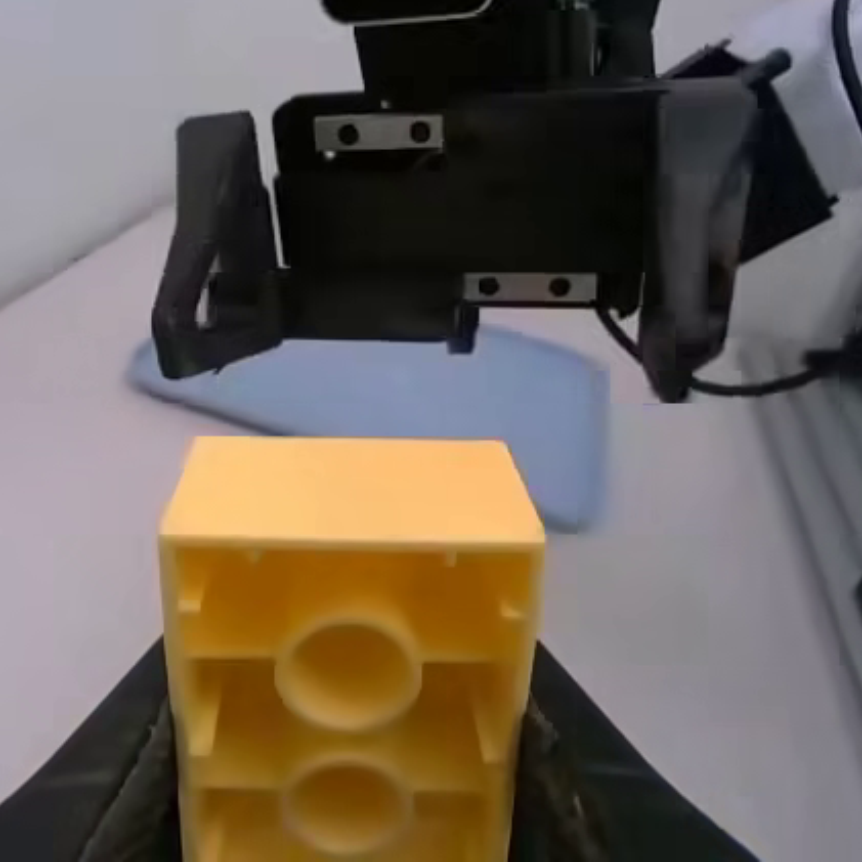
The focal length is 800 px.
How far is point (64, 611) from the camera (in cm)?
43.3
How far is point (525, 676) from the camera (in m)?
0.073
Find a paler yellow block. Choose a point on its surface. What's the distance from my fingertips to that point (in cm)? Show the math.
Where the fingertips would meet: at (337, 668), depth: about 9.5 cm
Paler yellow block: at (349, 580), depth: about 6.7 cm
Ahead = object depth - fingertip depth = 6.7 - 9.5 = -2.8 cm
Right of the fingertips: about 0.1 cm
Down from the fingertips: about -1.8 cm
Total distance = sqrt(ahead^2 + right^2 + down^2) = sqrt((-2.8)^2 + 0.1^2 + (-1.8)^2) = 3.3 cm
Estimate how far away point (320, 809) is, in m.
0.074
